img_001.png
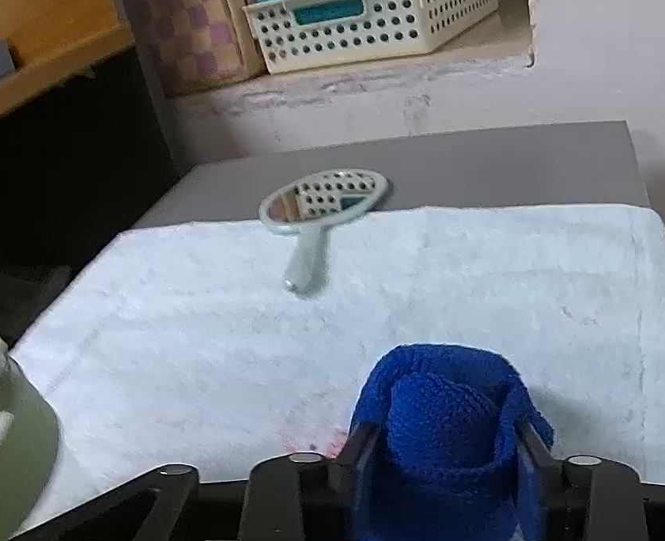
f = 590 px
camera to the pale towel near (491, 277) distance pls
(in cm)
28.9 centimetres

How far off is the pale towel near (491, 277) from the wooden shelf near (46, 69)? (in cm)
47.4 centimetres

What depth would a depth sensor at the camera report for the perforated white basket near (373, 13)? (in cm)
53.2 centimetres

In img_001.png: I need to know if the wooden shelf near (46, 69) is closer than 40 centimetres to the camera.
no

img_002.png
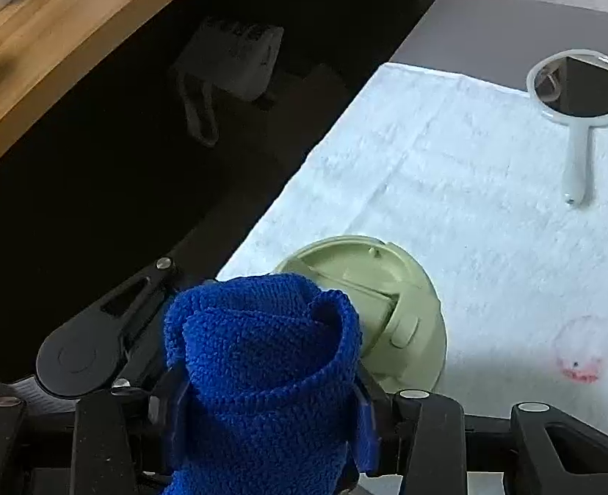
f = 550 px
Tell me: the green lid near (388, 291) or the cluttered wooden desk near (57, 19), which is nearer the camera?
the green lid

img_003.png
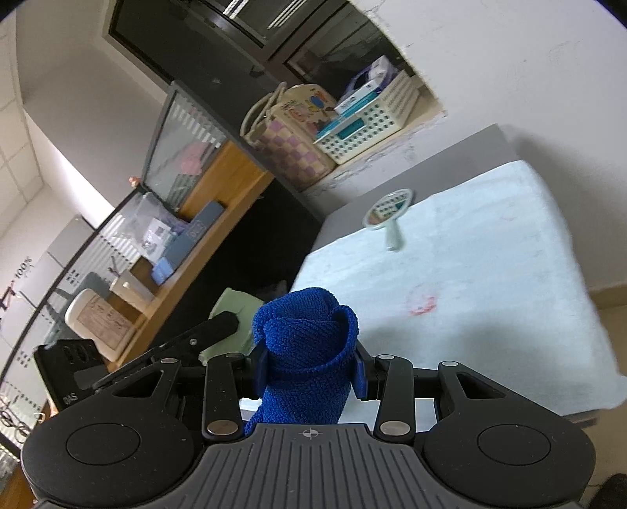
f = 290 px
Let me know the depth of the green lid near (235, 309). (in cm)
23.3 centimetres

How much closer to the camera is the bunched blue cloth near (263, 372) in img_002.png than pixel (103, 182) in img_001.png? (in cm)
63.2 centimetres

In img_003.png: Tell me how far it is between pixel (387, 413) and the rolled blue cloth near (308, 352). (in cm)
5.6 centimetres

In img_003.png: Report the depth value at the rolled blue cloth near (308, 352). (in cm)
11.5 centimetres

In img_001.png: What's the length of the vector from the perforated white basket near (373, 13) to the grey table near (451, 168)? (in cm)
21.3 centimetres

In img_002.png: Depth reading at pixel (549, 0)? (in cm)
52.5 centimetres

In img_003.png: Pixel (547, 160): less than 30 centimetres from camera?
no

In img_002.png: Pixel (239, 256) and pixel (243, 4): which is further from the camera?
pixel (243, 4)

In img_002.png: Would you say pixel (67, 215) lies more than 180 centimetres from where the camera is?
no

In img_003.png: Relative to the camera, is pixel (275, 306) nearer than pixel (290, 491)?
no

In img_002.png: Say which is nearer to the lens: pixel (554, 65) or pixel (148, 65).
pixel (554, 65)

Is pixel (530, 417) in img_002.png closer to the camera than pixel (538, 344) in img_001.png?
yes

